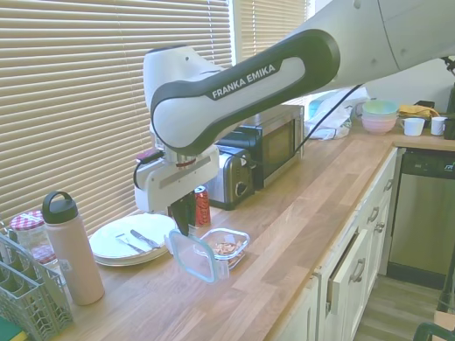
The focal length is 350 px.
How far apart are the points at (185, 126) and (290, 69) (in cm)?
14.6
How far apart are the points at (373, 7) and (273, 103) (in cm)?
13.7
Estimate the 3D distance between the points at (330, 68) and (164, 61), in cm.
26.0
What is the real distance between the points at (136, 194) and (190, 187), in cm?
10.9
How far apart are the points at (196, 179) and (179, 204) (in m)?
0.057
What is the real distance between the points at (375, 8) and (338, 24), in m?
0.038
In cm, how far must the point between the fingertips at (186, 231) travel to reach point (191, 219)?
3.4
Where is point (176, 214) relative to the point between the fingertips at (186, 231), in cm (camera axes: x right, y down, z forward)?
-1.5, -3.5, -3.4
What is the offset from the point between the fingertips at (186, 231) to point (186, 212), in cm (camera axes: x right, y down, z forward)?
0.6, -3.8, -3.6
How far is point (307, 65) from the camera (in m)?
0.369
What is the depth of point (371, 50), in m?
0.368
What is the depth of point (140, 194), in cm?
57.8
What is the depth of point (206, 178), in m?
0.689
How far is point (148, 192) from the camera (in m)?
0.569
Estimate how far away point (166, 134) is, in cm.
45.0
